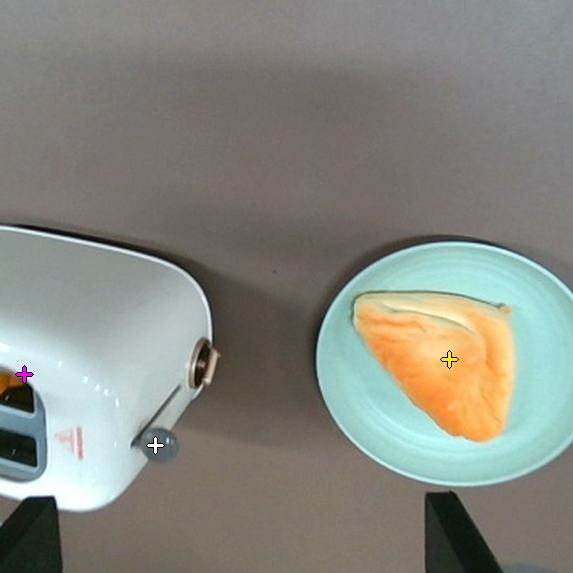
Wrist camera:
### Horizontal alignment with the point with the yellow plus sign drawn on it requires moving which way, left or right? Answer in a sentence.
Measured against the claw, the point with the yellow plus sign drawn on it lies right.

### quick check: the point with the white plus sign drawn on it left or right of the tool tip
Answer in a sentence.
Horizontally, the point with the white plus sign drawn on it is offset from the gripper to the left.

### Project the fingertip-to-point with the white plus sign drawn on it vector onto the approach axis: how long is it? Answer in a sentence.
The approach-axis offset between the TCP and the point with the white plus sign drawn on it is 8.5in.

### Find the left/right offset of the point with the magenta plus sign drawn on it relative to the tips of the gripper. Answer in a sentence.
I need to move sideways to line up with the point with the magenta plus sign drawn on it, and the move is 5.7in to the left.

